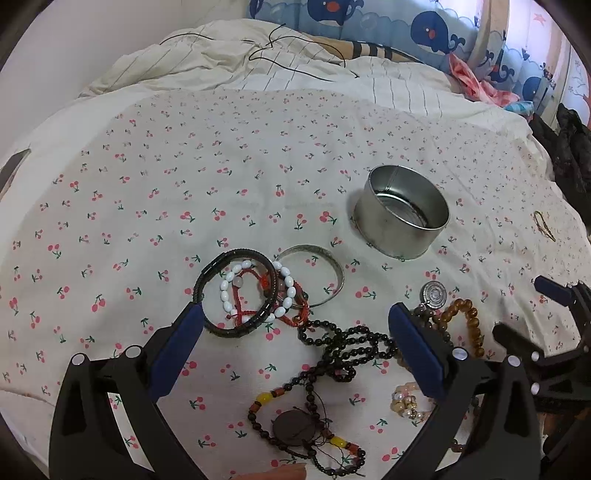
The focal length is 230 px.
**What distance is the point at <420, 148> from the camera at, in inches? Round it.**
The point at <420, 148> sits about 14 in away.

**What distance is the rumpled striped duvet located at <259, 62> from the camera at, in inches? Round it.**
The rumpled striped duvet located at <259, 62> sits about 21 in away.

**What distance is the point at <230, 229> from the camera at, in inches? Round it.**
The point at <230, 229> sits about 9 in away.

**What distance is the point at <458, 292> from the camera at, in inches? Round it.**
The point at <458, 292> sits about 7 in away.

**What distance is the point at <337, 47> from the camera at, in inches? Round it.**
The point at <337, 47> sits about 25 in away.

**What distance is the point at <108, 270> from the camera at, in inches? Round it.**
The point at <108, 270> sits about 6 in away.

